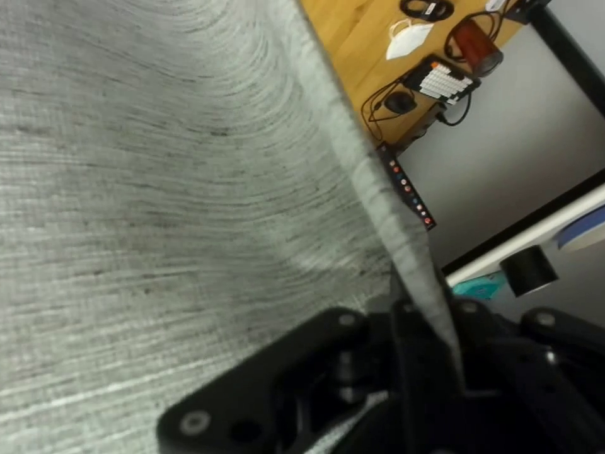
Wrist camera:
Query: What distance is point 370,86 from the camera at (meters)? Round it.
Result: Approximately 1.35 m
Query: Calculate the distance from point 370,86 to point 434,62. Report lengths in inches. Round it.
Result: Approximately 8 in
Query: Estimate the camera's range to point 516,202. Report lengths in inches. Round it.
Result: Approximately 56 in
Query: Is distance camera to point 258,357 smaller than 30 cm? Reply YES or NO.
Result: YES
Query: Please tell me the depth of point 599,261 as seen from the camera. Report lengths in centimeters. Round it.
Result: Approximately 120 cm
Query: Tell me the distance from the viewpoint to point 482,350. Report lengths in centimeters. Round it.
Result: Approximately 10 cm
